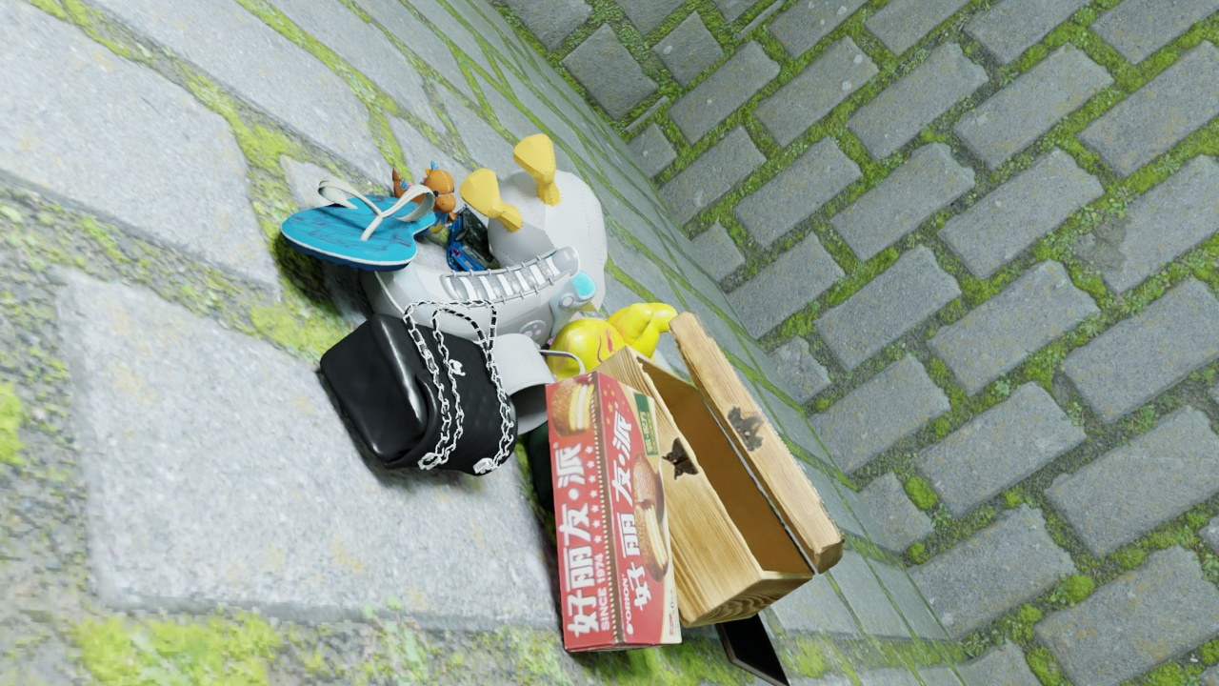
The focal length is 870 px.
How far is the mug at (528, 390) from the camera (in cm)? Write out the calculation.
Edges: (512, 333), (543, 423)
Actual size parallel to the image plane ~ 9.4 cm
Size in the image = sqrt((543 - 512)**2 + (423 - 333)**2) = 95 px
Depth = focal length * actual size / size in the image = 870 * 9.4 / 95 = 86.1 cm
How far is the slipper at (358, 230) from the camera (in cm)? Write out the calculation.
Edges: (286, 219), (426, 230)
Actual size parallel to the image plane ~ 13.1 cm
Size in the image = sqrt((426 - 286)**2 + (230 - 219)**2) = 140 px
Depth = focal length * actual size / size in the image = 870 * 13.1 / 140 = 81.4 cm
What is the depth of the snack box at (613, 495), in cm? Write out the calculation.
Edges: (594, 371), (622, 649)
Actual size parallel to the image plane ~ 25.2 cm
Size in the image = sqrt((622 - 594)**2 + (649 - 371)**2) = 279 px
Depth = focal length * actual size / size in the image = 870 * 25.2 / 279 = 78.6 cm
